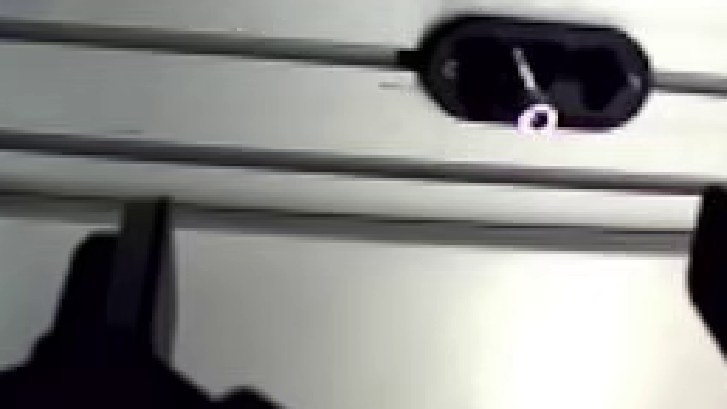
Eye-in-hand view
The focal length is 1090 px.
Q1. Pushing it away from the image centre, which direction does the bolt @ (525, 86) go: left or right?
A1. Right

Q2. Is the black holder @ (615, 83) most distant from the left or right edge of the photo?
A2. Left

